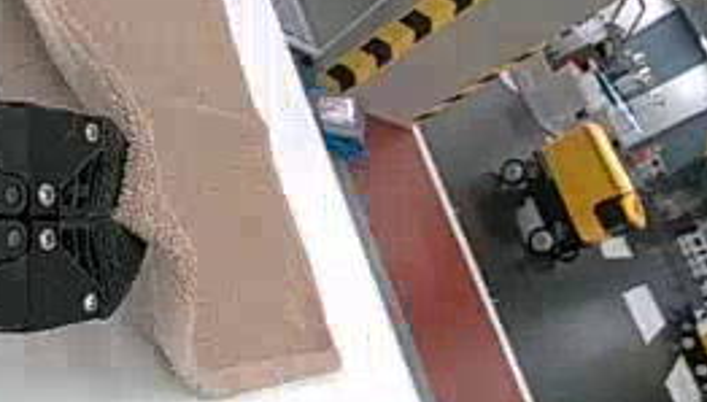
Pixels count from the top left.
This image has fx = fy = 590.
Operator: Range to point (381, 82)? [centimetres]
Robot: ~259 centimetres.
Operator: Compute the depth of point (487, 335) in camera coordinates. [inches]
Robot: ~110 inches.
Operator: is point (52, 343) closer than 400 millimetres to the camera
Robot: Yes.
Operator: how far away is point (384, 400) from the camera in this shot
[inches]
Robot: ~18 inches.
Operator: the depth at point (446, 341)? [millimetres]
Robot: ~2427 millimetres.
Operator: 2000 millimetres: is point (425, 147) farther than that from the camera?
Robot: Yes.
